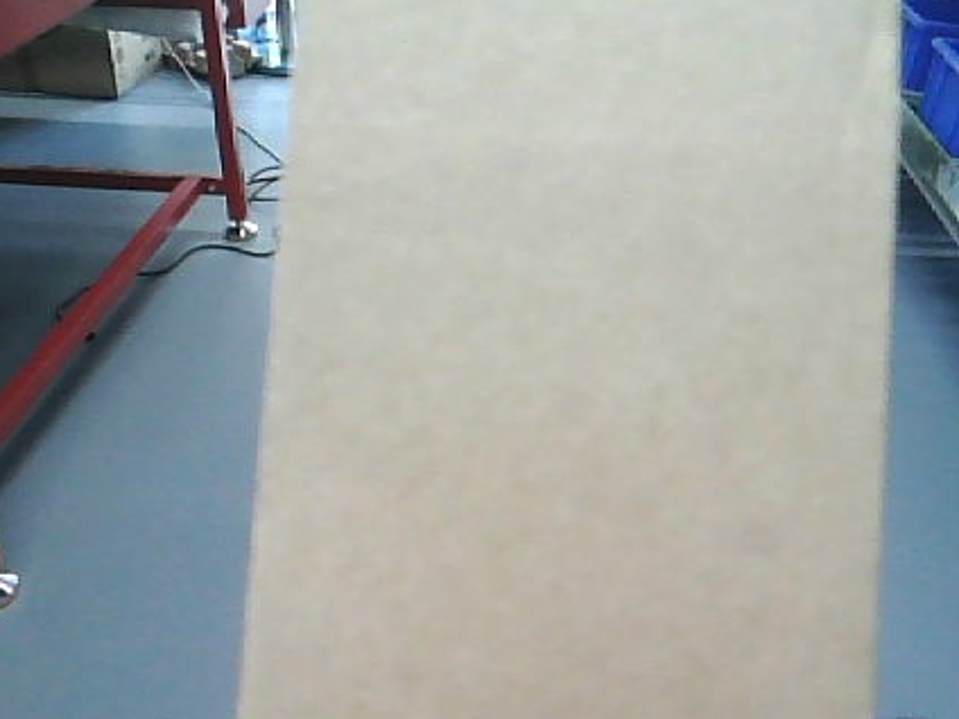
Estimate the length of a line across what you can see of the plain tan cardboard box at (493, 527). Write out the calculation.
Physical size: about 4.5 cm
Opposite edges: (255, 517), (879, 545)
Size in pixels = sqrt((879 - 255)^2 + (545 - 517)^2) = 625 px
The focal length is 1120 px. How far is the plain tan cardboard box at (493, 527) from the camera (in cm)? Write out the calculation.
Depth = focal length * physical size / size in pixels = 1120 * 4.5 / 625 = 8.1 cm
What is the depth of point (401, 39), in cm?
8.4
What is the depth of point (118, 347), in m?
2.293
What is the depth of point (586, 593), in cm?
8.0
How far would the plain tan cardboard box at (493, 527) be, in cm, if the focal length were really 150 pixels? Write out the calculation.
Depth = focal length * physical size / size in pixels = 150 * 4.5 / 625 = 1.1 cm
